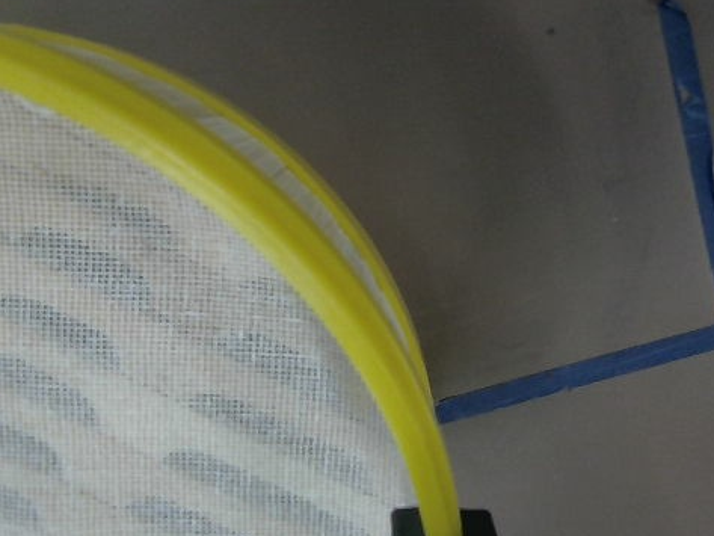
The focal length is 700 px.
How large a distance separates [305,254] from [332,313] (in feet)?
0.04

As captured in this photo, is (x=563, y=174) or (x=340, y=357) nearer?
(x=340, y=357)

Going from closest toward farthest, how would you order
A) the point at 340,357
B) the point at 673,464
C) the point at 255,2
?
the point at 340,357 → the point at 255,2 → the point at 673,464

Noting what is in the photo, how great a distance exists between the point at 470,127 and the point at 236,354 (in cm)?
13.9

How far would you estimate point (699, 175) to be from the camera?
0.26 m

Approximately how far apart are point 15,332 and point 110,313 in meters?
0.02

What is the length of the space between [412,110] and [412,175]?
2.3 centimetres

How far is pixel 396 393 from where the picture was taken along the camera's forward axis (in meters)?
0.13

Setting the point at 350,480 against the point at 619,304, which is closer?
the point at 350,480

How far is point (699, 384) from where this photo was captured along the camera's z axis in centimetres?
26.9

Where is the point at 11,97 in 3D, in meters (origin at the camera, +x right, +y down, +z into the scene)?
(-0.067, -0.033, 0.141)

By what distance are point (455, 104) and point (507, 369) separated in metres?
0.10

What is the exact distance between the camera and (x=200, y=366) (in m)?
0.16

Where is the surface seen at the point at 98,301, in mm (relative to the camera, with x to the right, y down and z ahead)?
(-57, 7, 157)

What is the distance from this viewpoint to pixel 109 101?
0.370 ft

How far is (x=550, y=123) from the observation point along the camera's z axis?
255 millimetres

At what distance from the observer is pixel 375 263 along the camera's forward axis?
0.15 meters

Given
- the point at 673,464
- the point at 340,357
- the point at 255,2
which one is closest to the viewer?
the point at 340,357

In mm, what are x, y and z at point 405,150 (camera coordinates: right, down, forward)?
(18, -43, 258)

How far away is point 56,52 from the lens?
0.12 m

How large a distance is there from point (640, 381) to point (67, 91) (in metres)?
0.23

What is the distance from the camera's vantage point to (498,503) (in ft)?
0.92

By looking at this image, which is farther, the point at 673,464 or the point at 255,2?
the point at 673,464
